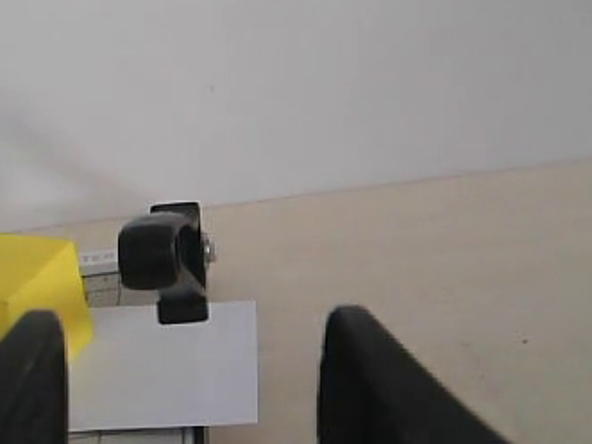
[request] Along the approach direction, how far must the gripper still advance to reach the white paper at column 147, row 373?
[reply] 28.6 cm
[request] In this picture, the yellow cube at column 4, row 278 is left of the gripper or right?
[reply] Left
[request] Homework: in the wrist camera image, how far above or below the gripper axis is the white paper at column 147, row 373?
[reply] Down by 20.5 cm
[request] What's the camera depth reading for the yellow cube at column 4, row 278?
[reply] 44.5 cm
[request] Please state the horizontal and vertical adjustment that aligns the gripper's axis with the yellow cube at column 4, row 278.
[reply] Left by 9.3 cm, down by 15.2 cm
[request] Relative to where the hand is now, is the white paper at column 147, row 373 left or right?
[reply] Left
